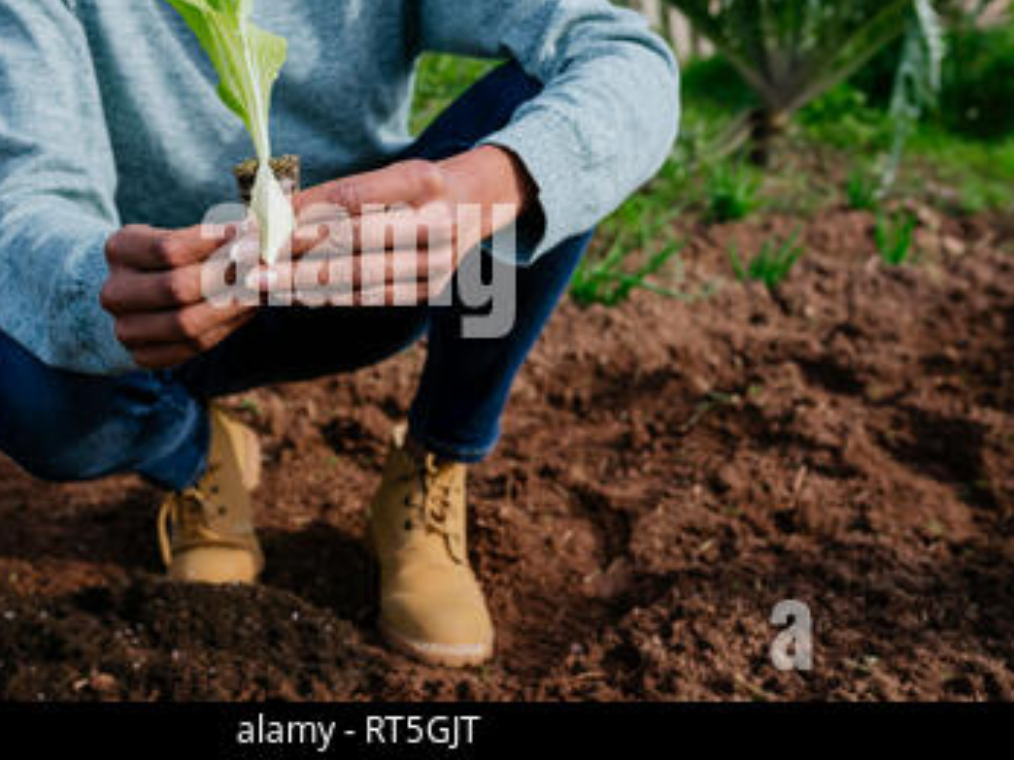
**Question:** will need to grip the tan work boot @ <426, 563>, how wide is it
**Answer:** 9 centimetres

